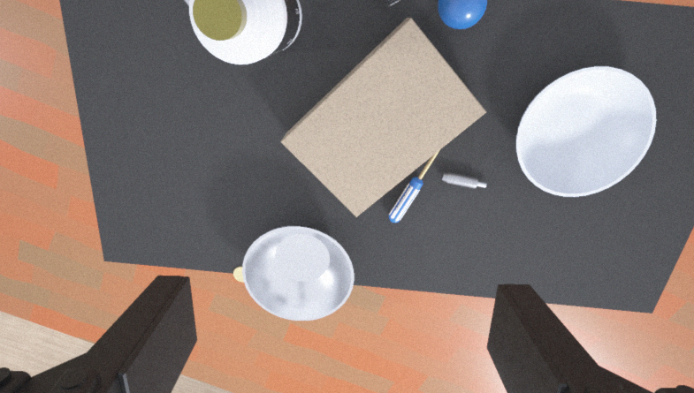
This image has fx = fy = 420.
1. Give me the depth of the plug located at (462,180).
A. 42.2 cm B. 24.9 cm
A
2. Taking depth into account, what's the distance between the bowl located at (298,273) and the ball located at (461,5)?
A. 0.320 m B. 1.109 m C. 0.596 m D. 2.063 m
A
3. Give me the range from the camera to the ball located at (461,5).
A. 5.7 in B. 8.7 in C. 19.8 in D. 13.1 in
D
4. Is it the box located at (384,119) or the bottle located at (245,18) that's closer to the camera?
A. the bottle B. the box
A
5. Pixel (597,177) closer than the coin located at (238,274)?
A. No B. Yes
B
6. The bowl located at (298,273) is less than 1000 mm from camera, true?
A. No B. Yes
B
